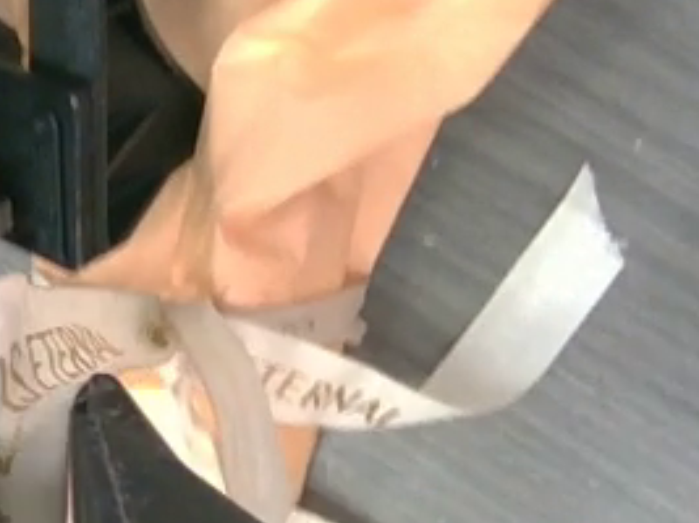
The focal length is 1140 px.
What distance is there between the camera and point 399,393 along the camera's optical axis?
1.171 feet

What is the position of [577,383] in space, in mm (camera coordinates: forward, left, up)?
(375, -66, -37)

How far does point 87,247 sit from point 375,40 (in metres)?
0.092

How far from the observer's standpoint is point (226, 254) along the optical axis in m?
0.316

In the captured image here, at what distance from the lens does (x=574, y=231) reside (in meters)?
0.374

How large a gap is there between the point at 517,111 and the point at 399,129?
0.073 m

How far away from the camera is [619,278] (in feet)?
1.225

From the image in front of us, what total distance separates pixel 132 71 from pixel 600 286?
0.164 metres

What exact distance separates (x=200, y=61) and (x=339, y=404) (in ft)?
0.363

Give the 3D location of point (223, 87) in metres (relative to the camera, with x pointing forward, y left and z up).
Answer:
(0.297, 0.033, 0.045)

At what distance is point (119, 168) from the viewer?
0.292 metres

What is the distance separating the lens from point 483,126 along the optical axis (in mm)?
374

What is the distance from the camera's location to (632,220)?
373 mm

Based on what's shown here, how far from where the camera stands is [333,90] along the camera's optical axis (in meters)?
0.303

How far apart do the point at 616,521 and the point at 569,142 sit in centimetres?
11.6

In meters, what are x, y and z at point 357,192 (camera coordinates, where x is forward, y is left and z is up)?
(0.340, -0.001, 0.020)

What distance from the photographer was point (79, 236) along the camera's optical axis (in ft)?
0.886
